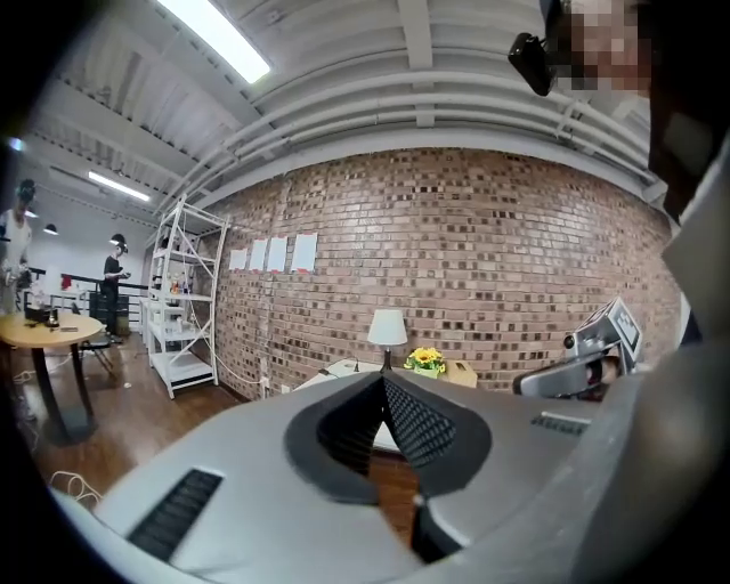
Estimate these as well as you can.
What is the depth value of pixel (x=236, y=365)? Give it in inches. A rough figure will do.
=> 51 inches.
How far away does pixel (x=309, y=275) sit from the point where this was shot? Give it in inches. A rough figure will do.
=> 47 inches.
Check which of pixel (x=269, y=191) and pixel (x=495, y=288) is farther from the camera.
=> Pixel (x=269, y=191).
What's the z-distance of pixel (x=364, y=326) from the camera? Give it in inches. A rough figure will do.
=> 42 inches.
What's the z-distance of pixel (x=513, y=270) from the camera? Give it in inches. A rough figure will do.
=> 34 inches.
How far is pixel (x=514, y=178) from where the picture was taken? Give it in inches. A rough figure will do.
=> 36 inches.
